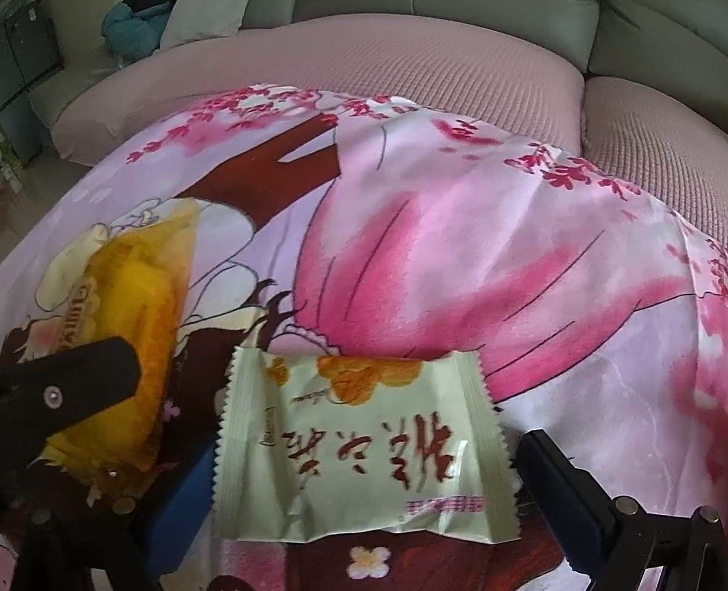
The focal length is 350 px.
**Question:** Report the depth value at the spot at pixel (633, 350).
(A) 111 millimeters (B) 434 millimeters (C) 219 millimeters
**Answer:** (A)

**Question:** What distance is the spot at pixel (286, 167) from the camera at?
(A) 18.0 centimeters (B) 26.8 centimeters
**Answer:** (A)

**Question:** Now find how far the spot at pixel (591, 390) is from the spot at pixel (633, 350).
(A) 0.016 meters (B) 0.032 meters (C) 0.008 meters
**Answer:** (B)

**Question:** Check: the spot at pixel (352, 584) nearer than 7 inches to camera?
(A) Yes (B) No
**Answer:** (A)

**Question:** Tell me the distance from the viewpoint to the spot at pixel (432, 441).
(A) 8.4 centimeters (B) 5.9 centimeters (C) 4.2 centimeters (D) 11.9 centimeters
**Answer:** (A)

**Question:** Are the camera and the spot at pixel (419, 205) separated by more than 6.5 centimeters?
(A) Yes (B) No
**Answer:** (A)

